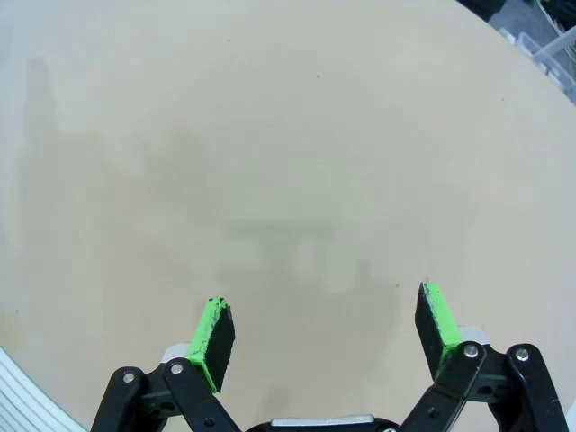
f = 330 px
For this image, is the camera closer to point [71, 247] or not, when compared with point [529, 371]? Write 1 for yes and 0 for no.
0
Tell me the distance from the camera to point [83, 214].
0.274 m.
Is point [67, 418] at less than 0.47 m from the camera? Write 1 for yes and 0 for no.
1
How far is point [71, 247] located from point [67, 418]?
0.179 m.
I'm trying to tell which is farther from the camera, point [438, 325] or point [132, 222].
Point [132, 222].
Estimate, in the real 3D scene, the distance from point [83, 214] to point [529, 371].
0.338 m.
